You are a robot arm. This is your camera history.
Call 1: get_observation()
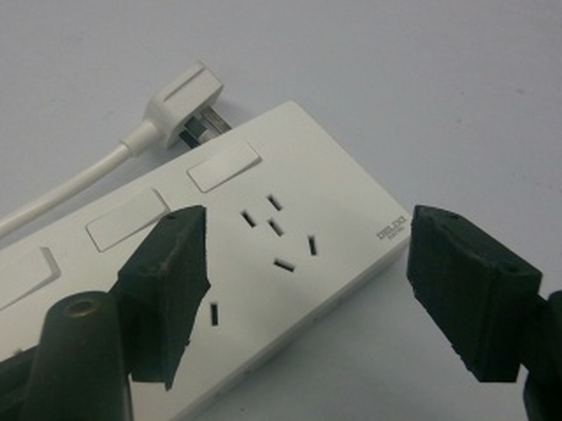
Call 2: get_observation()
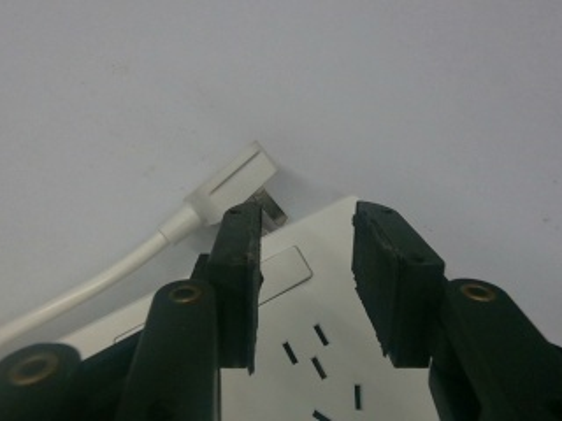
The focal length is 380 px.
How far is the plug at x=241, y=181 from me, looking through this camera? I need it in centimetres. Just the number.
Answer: 14.8
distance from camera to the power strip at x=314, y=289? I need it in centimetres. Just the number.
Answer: 14.2
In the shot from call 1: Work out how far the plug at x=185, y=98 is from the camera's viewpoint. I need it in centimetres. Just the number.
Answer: 16.7
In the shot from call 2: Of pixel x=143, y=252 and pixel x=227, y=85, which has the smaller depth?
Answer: pixel x=143, y=252
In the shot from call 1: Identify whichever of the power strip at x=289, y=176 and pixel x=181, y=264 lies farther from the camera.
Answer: power strip at x=289, y=176
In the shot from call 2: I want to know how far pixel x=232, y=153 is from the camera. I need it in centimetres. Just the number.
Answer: 19.1
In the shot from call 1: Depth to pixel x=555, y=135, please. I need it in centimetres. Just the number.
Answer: 21.6
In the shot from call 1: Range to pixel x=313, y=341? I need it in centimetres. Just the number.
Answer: 15.2
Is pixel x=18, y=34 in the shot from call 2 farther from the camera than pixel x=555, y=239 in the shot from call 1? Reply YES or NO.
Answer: YES.
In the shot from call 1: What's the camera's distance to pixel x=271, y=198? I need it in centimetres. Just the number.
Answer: 15.5
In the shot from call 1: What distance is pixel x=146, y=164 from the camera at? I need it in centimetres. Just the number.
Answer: 18.8
